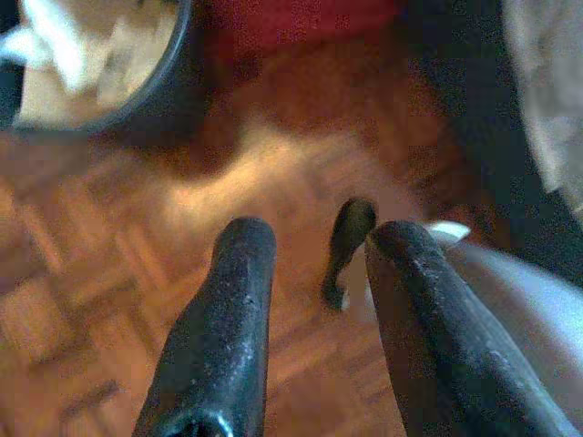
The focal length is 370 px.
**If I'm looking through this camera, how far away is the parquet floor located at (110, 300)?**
Around 25.7in.

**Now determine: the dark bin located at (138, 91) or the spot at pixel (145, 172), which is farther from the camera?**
The spot at pixel (145, 172).

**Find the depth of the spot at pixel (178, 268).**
Around 25.6in.

